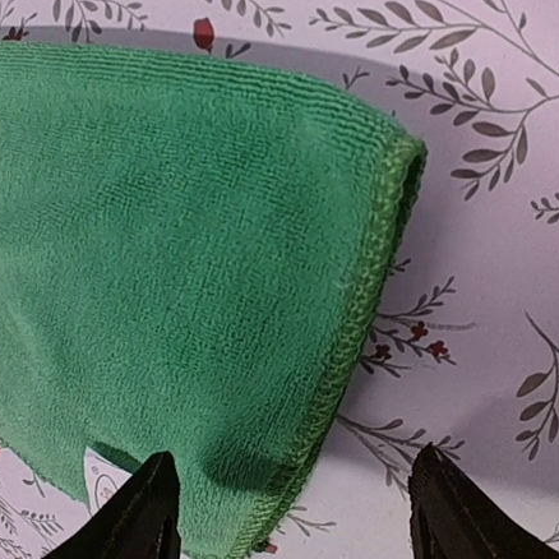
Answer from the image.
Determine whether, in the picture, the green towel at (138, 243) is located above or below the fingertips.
Above
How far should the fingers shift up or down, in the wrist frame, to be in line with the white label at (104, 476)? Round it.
Down: 1 in
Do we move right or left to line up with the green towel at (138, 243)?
Left
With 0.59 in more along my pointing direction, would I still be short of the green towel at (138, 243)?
Yes
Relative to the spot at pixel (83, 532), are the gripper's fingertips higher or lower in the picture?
Higher
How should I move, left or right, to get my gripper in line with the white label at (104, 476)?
Left
